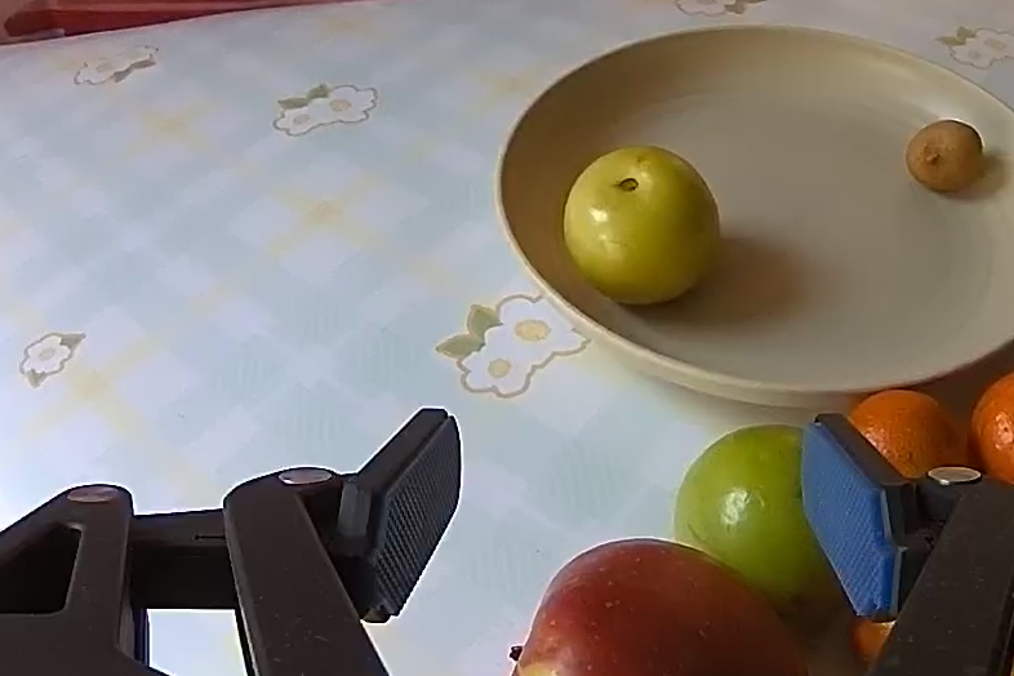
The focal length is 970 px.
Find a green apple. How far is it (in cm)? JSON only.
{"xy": [641, 212], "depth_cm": 27.8}
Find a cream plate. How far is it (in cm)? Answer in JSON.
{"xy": [849, 283], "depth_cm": 30.8}
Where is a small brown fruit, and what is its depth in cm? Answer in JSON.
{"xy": [942, 154], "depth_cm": 33.2}
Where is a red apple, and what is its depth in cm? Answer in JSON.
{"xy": [641, 619], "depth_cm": 16.1}
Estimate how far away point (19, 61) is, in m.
0.45
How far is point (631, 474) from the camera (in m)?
0.26
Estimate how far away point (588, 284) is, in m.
0.30
